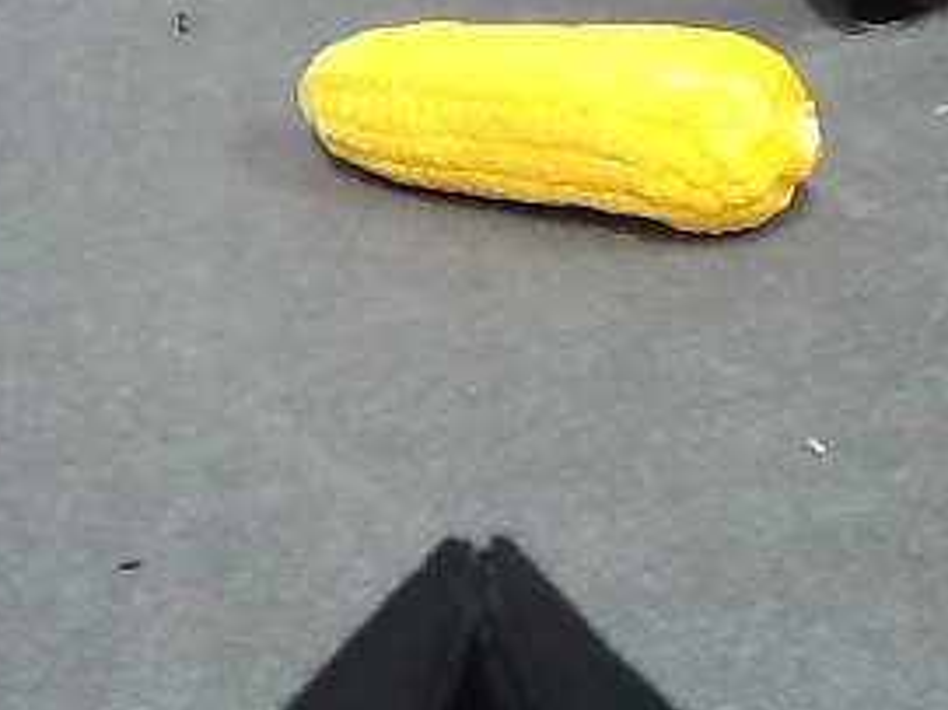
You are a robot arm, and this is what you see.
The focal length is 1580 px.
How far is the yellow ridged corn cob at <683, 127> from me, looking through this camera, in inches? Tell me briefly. The range from the camera to the yellow ridged corn cob at <683, 127> is 13.5in.
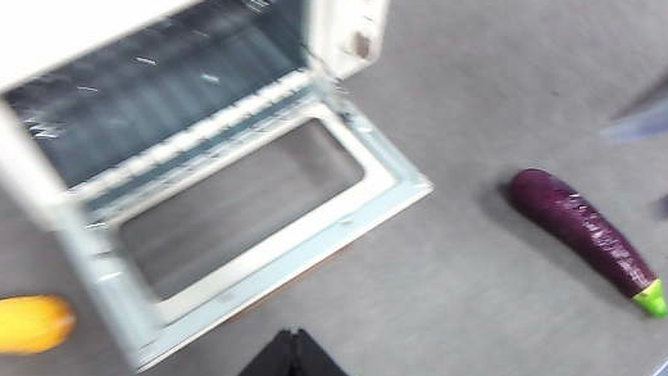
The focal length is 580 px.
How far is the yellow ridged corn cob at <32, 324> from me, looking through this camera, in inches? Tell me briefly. The range from the camera to the yellow ridged corn cob at <32, 324> is 18.4in.
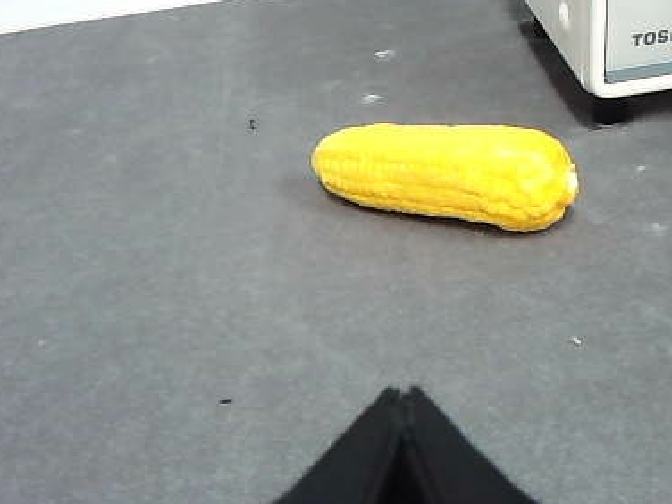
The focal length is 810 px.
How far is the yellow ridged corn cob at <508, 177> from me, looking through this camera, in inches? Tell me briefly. The range from the camera to the yellow ridged corn cob at <508, 177> is 13.5in.
